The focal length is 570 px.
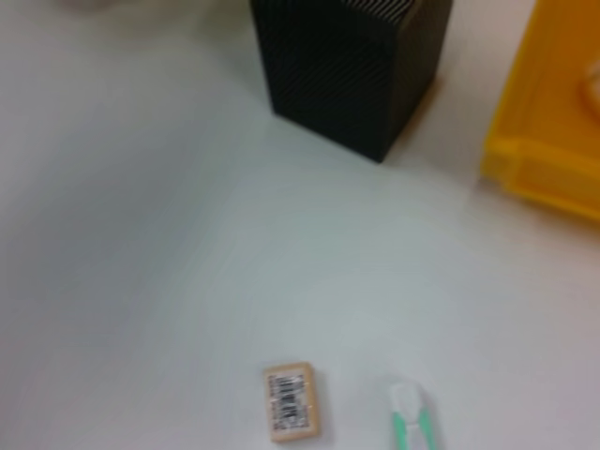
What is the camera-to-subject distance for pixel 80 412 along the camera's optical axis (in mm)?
271

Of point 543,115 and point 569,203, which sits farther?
point 543,115

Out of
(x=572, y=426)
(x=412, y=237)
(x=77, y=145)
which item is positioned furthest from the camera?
(x=77, y=145)

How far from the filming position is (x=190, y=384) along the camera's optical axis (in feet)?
0.895

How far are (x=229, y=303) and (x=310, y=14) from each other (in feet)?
0.467

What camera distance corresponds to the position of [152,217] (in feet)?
1.011

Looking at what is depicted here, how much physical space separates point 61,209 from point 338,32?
0.594ft

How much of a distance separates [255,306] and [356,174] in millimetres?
90

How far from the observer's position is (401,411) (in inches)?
9.96

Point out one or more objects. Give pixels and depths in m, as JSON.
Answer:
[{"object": "white worktop", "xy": [170, 235], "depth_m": 0.303}, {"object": "pen holder", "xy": [347, 66], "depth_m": 0.252}, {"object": "eraser", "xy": [292, 402], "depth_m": 0.255}, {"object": "trash can", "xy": [553, 123], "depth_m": 0.315}]

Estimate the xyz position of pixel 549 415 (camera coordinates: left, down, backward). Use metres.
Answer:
(-0.110, 0.085, -0.258)

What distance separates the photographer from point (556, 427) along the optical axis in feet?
0.840

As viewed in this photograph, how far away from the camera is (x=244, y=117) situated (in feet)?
1.080

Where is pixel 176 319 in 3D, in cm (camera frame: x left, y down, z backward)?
(6.5, 4.7, -28.5)

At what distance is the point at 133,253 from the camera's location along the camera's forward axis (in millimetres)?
300

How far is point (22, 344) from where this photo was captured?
285 mm

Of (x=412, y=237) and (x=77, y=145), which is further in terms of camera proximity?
(x=77, y=145)

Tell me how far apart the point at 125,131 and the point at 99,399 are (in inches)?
5.86
